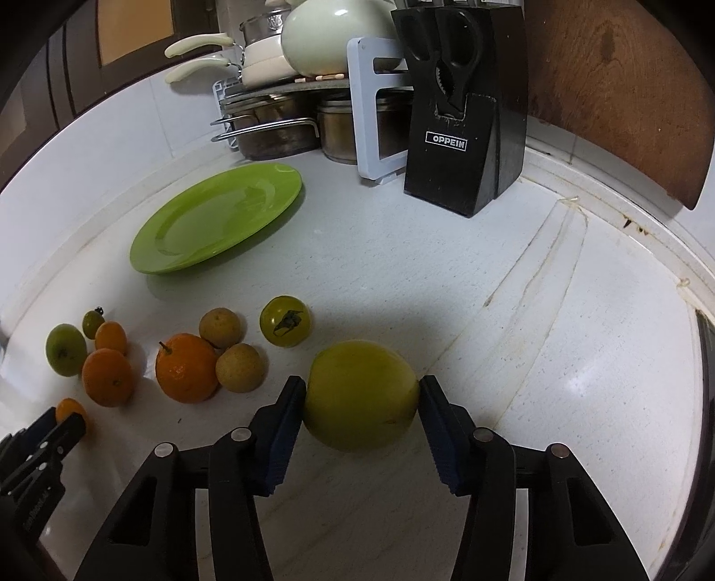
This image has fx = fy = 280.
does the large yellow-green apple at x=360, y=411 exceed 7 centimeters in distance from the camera yes
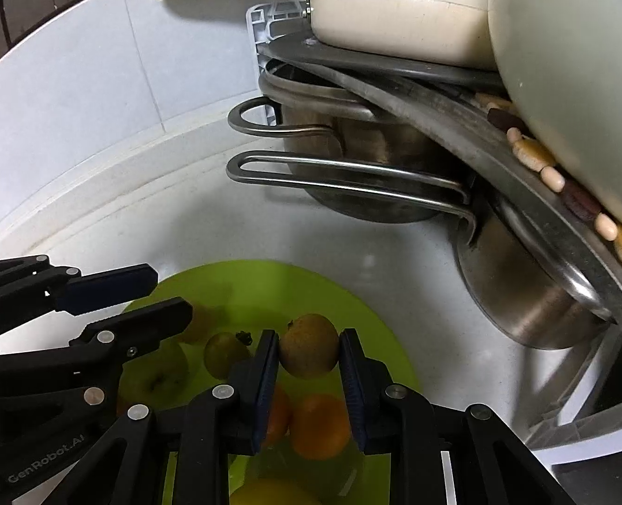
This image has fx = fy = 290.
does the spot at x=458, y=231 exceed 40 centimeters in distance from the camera no
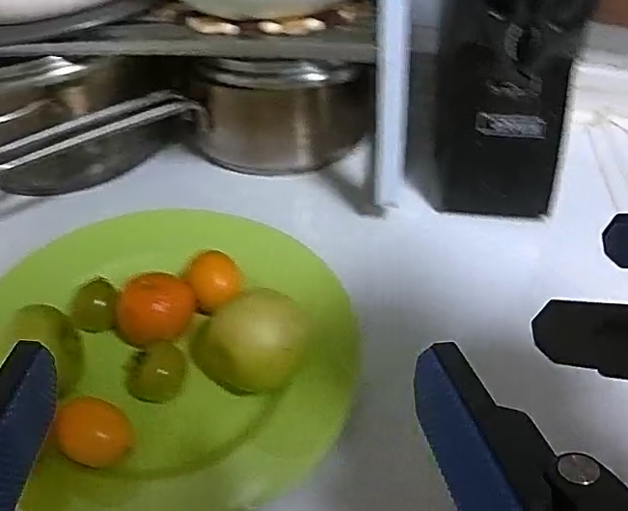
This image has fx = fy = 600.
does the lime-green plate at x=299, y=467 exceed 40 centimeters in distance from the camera no
